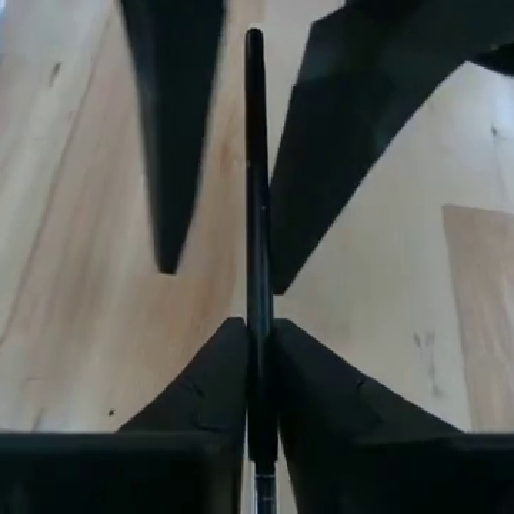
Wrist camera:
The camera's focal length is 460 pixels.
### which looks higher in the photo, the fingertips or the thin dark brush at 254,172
the thin dark brush at 254,172

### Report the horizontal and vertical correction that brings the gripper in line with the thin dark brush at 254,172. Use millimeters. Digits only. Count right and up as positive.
-2, 38

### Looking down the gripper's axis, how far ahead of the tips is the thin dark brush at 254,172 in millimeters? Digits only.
13

